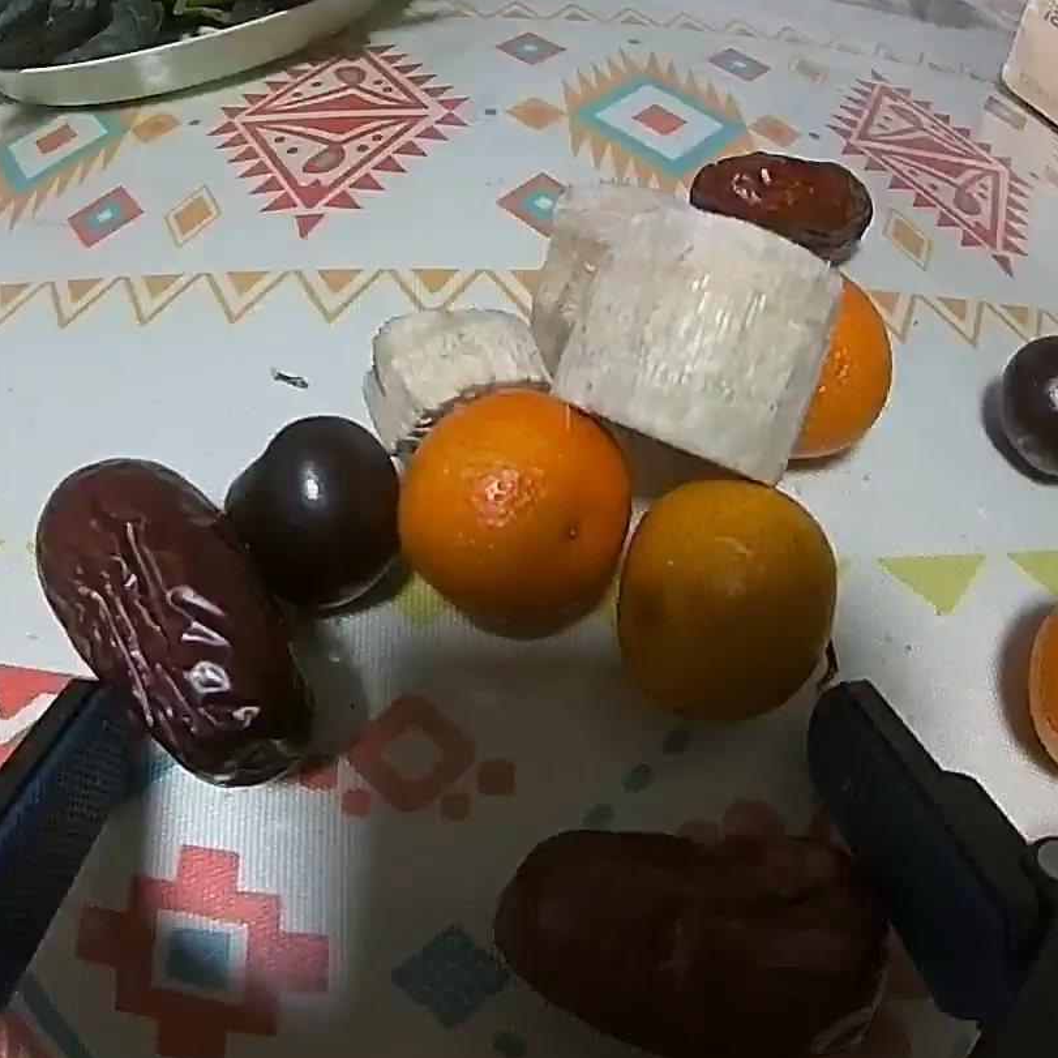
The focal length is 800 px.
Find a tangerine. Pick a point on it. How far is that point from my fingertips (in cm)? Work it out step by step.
Where the fingertips would meet: pixel (470, 661), depth ≈ 13.1 cm
Tangerine: pixel (514, 510), depth ≈ 10.2 cm
Ahead = object depth - fingertip depth = 10.2 - 13.1 = -2.9 cm
Right of the fingertips ≈ 0.6 cm
Down from the fingertips ≈ -2.7 cm
Total distance = sqrt(ahead^2 + right^2 + down^2) = sqrt((-2.9)^2 + 0.6^2 + (-2.7)^2) = 4.0 cm
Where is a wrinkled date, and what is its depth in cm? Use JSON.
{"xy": [151, 587], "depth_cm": 9.2}
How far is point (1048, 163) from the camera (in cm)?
21.6
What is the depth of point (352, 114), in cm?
21.2
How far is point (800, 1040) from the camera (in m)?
0.07
